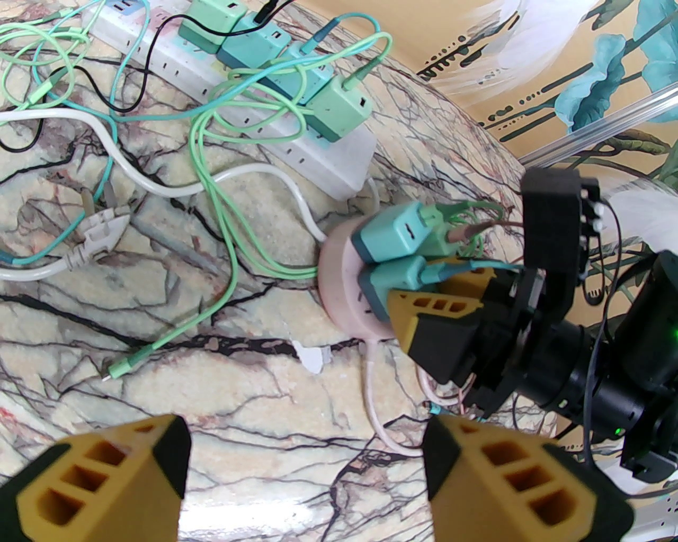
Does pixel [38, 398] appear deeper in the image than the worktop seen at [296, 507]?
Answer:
No.
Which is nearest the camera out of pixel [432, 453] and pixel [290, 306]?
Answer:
Pixel [432, 453].
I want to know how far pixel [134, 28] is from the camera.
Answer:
Around 8.1 inches.
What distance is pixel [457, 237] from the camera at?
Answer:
Around 9.5 inches.
